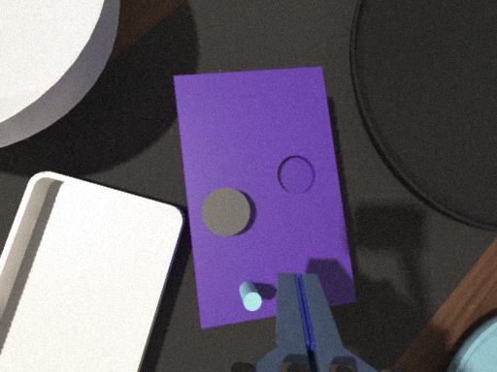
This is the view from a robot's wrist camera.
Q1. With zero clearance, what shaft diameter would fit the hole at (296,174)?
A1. 1.0 in

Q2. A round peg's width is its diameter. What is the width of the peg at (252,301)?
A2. 0.4 in

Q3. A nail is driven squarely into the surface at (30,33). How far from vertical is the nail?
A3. 0°

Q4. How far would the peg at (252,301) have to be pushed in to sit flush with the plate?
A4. 0.9 in

